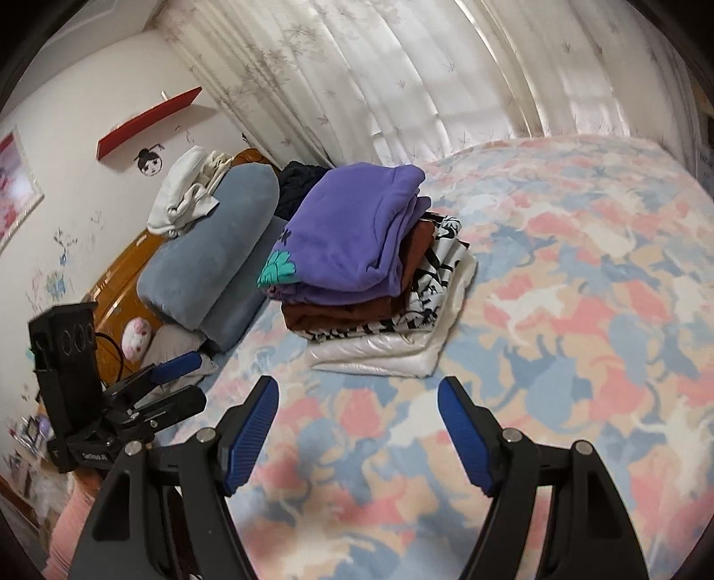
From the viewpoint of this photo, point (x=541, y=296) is 40.2 cm away.
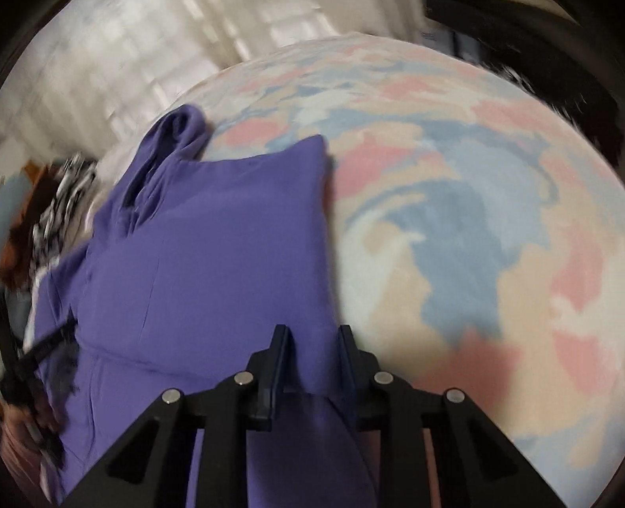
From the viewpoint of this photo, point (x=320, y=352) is 10.4 cm away.
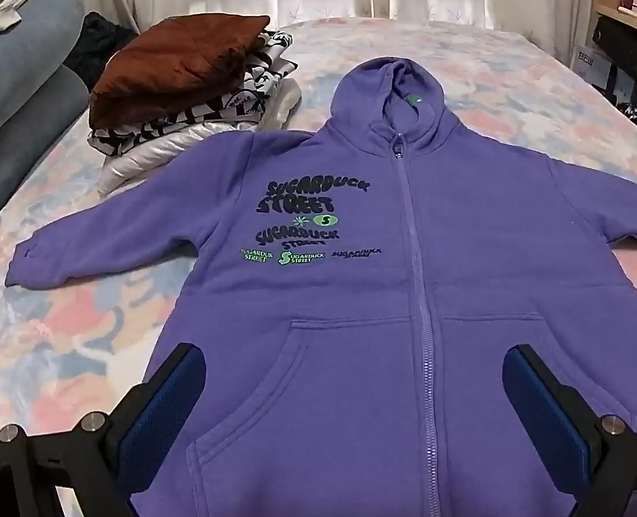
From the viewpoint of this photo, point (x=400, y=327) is 29.2 cm away.
